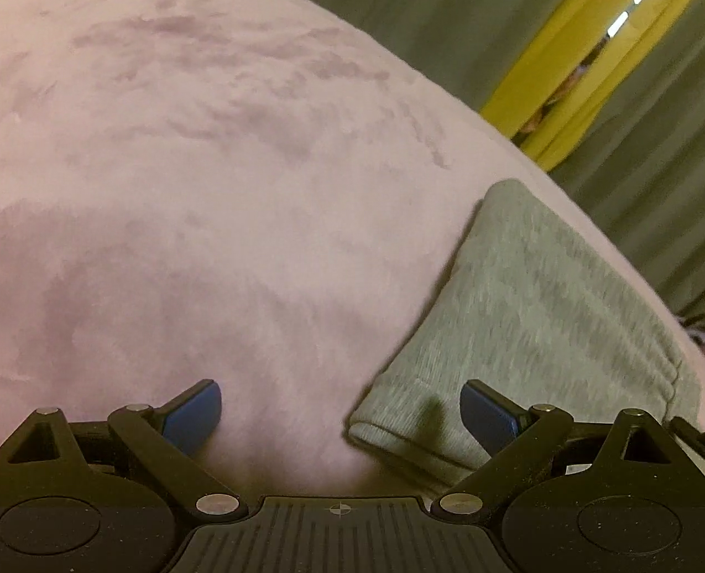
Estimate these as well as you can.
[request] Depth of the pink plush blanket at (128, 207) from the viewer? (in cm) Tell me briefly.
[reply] Roughly 19.9 cm from the viewpoint.
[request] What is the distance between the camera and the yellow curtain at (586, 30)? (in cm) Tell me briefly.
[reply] Somewhere near 82.0 cm.
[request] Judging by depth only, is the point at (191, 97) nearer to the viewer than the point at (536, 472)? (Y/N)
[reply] N
